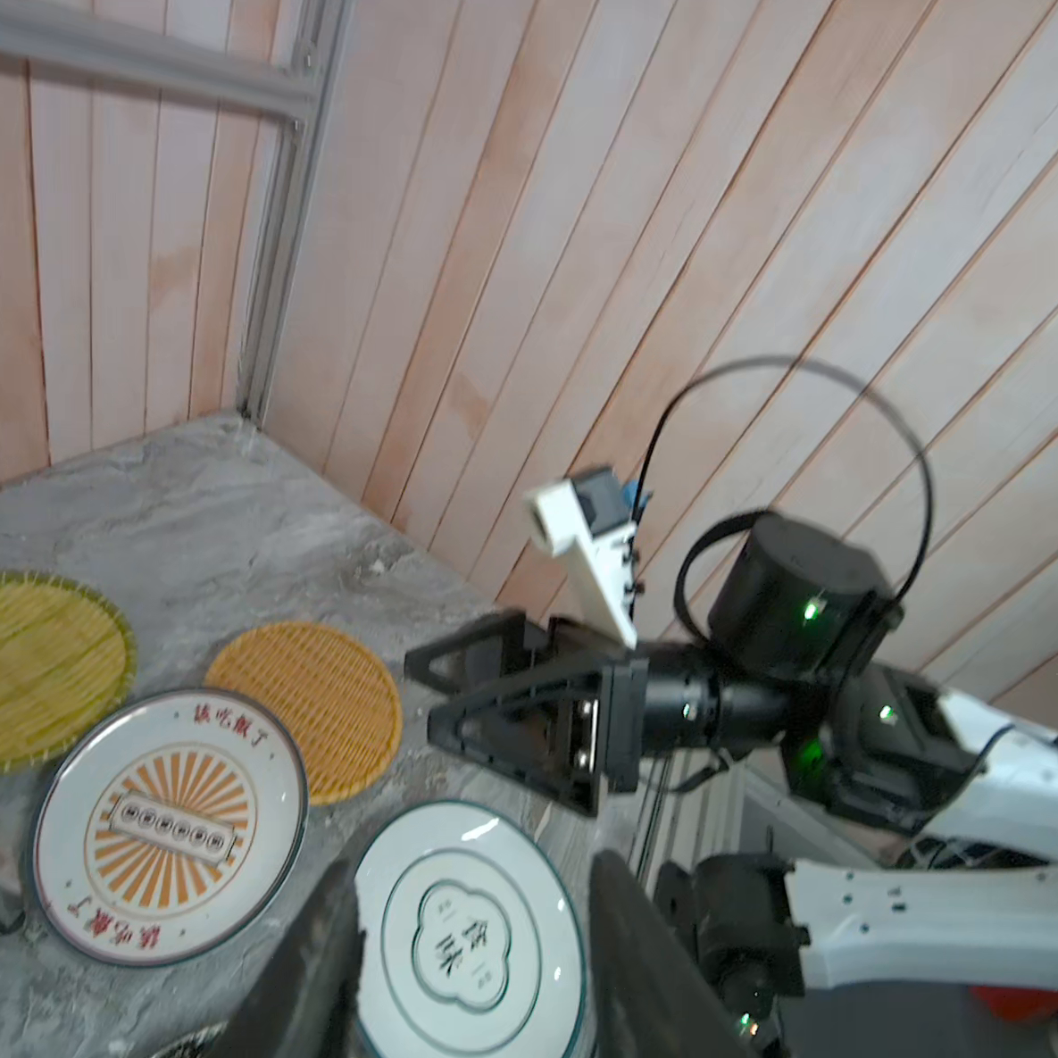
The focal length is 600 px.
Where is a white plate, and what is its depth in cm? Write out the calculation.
Location: (170, 816)
Edge pixels: (82, 740), (255, 913)
Span in pixels = sqrt((255 - 82)**2 + (913 - 740)**2) = 245 px
Real span ~ 17.4 cm
Distance from the camera = focal length * real span / span in pixels = 600 * 17.4 / 245 = 42.6 cm
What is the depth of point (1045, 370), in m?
0.512
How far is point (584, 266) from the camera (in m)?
0.637
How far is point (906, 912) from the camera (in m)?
0.392
